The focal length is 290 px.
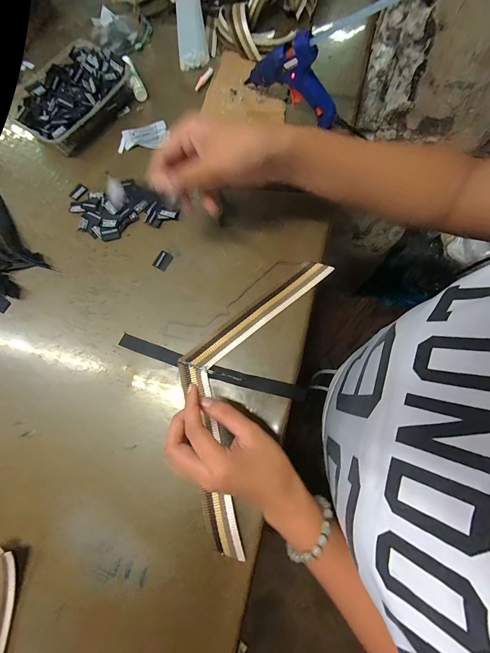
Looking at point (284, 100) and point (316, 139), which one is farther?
point (284, 100)

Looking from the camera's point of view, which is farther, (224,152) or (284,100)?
(284,100)

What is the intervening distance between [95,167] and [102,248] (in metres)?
0.139

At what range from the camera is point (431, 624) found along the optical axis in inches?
6.12

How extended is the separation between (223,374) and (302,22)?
2.056 ft

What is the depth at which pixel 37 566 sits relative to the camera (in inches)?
11.86

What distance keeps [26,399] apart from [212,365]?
8.92 inches

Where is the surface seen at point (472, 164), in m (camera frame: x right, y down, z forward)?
(0.223, -0.159, 0.284)

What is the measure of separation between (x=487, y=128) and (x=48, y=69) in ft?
2.158

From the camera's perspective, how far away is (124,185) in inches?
16.10

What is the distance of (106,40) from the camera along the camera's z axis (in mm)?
468

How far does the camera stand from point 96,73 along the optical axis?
428mm

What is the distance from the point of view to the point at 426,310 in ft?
0.724

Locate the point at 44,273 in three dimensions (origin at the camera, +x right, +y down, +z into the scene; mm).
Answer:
(-266, -71, 386)

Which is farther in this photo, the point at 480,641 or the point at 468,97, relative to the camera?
the point at 468,97

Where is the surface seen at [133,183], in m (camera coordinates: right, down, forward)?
(-0.159, -0.203, 0.413)

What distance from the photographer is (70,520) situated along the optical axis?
0.309 m

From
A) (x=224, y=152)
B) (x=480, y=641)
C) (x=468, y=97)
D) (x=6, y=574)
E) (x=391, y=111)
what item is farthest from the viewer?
(x=391, y=111)

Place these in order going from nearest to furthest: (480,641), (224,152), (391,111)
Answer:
(480,641) < (224,152) < (391,111)

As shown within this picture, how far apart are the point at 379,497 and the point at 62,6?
0.860 m

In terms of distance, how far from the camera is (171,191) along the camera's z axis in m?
0.272

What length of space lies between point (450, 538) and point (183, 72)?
637mm

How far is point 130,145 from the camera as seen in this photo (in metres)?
0.433
